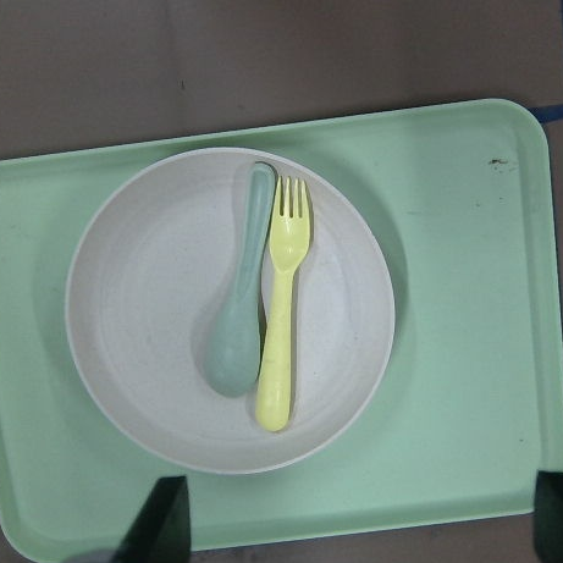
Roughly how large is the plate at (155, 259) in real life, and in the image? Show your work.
True span ≈ 20.1 cm
Edges: (114, 195), (346, 427)
Apparent span = √((346 − 114)² + (427 − 195)²) = 328 px
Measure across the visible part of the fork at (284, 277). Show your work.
True span ≈ 15.8 cm
Edges: (268, 429), (296, 179)
Apparent span = √((296 − 268)² + (429 − 179)²) = 252 px
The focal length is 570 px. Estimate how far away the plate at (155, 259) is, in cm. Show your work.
Distance = focal length × true span ÷ apparent span = 570 × 20.1 ÷ 328 = 34.9 cm
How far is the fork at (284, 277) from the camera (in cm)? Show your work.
Distance = focal length × true span ÷ apparent span = 570 × 15.8 ÷ 252 = 35.7 cm
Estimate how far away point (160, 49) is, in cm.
34.4
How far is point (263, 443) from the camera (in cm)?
37.1
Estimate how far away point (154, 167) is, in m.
0.327
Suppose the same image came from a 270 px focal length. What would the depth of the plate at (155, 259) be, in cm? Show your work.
Distance = focal length × true span ÷ apparent span = 270 × 20.1 ÷ 328 = 16.5 cm
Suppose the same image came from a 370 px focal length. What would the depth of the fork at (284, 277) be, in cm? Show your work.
Distance = focal length × true span ÷ apparent span = 370 × 15.8 ÷ 252 = 23.2 cm
